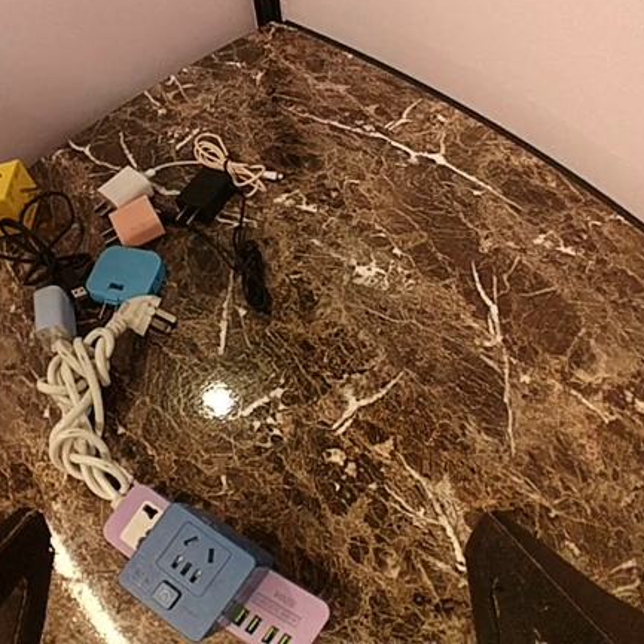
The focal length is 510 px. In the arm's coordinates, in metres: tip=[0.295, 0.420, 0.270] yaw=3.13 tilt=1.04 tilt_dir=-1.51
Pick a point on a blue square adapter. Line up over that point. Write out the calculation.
Blue square adapter: pixel (127, 272)
Spot straight below the gripper: (307, 575)
Offset right in the picture ≈ -0.150 m
Offset up in the picture ≈ 0.248 m
Picture right, in the arm's axes = (cos(yaw), sin(yaw)) = (cos(3.13), sin(3.13)) = (-1.000, 0.012)
Picture up, in the arm's axes = (-sin(yaw), cos(yaw)) = (-0.012, -1.000)
Move = offset right · picture right + offset up · picture up = -0.150 · (-1.000, 0.012) + 0.248 · (-0.012, -1.000) = (0.147, -0.250) m
New position = tip + move = (0.295, 0.420) + (0.147, -0.250) = (0.442, 0.170) m
Distance to move = √(0.147² + (-0.250)²) = 0.290 m
Lined up before the move (within 0.02 m)? 0.290 ≥ 0.02, so no
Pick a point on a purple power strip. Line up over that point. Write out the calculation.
Purple power strip: pixel (289, 607)
Spot straight below the gripper: (307, 575)
Offset right in the picture ≈ -0.011 m
Offset up in the picture ≈ -0.022 m
Picture right, in the arm's axes = (cos(yaw), sin(yaw)) = (cos(3.13), sin(3.13)) = (-1.000, 0.012)
Picture up, in the arm's axes = (-sin(yaw), cos(yaw)) = (-0.012, -1.000)
Move = offset right · picture right + offset up · picture up = -0.011 · (-1.000, 0.012) + (-0.022) · (-0.012, -1.000) = (0.011, 0.022) m
New position = tip + move = (0.295, 0.420) + (0.011, 0.022) = (0.306, 0.442) m
Distance to move = √(0.011² + 0.022²) = 0.025 m
Lined up before the move (within 0.02 m)? 0.025 ≥ 0.02, so no
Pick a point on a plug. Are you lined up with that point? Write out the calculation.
Plug: pixel (208, 191)
Spot straight below the gripper: (307, 575)
Offset right in the picture ≈ -0.078 m
Offset up in the picture ≈ 0.328 m
Picture right, in the arm's axes = (cos(yaw), sin(yaw)) = (cos(3.13), sin(3.13)) = (-1.000, 0.012)
Picture up, in the arm's axes = (-sin(yaw), cos(yaw)) = (-0.012, -1.000)
Move = offset right · picture right + offset up · picture up = -0.078 · (-1.000, 0.012) + 0.328 · (-0.012, -1.000) = (0.074, -0.329) m
New position = tip + move = (0.295, 0.420) + (0.074, -0.329) = (0.369, 0.091) m
Distance to move = √(0.074² + (-0.329)²) = 0.337 m
Lined up (within 0.02 m)? 0.337 ≥ 0.02, so no
